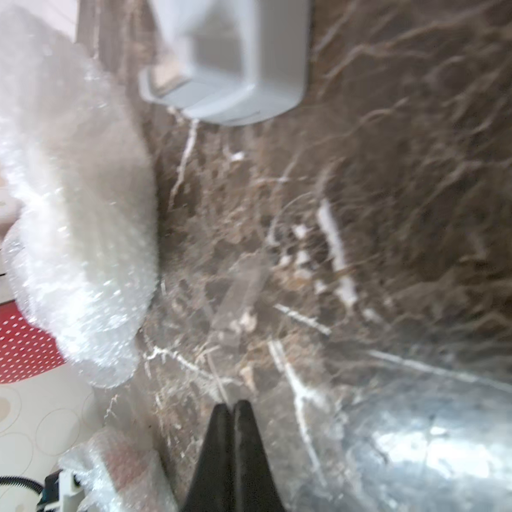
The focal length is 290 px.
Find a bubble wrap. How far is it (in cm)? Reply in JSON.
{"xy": [75, 164], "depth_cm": 17.0}
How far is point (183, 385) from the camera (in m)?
0.258
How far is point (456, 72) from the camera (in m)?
0.072
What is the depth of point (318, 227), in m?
0.113
